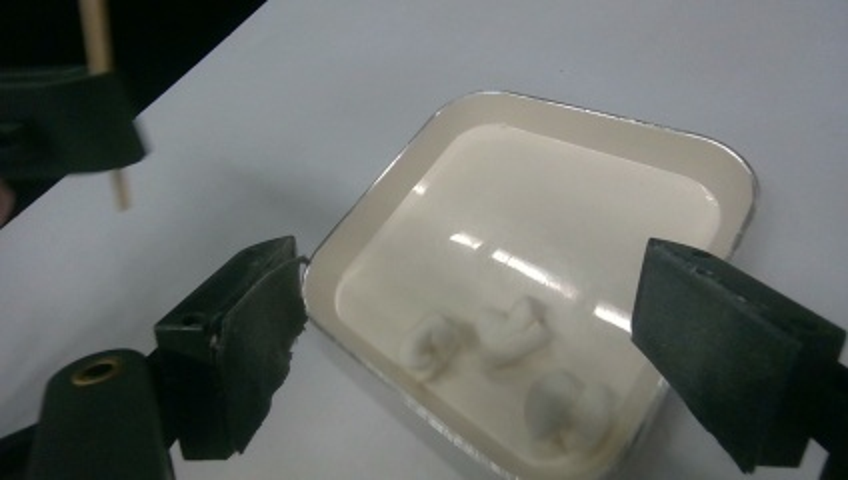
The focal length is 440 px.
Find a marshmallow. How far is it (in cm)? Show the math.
Location: (431, 343)
Endpoints: (407, 369), (450, 325)
Apparent size = √((450 - 407)² + (369 - 325)²) = 62 px
True size ≈ 2.4 cm
Depth = focal length × true size / apparent size = 440 × 2.4 / 62 = 17.0 cm
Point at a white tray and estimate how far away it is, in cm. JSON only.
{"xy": [517, 207], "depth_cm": 20.6}
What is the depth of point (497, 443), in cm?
15.4
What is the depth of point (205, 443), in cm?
6.7
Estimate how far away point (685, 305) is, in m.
0.080
